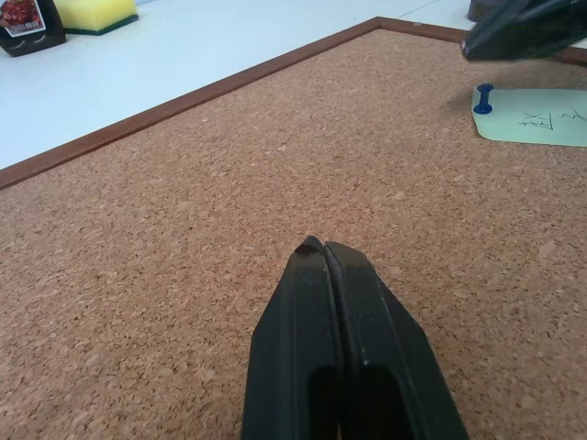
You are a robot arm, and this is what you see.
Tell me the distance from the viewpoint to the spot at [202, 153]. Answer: 17.6 centimeters
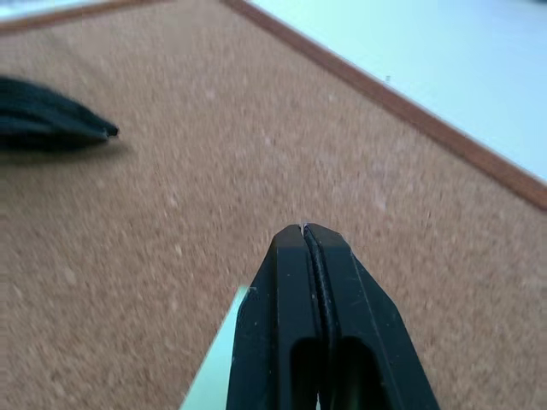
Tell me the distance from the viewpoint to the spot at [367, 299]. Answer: 6.6 centimeters
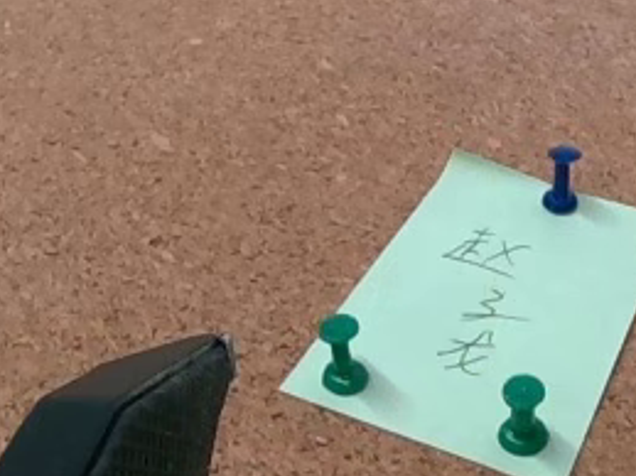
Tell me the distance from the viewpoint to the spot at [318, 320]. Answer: 17.9 centimeters
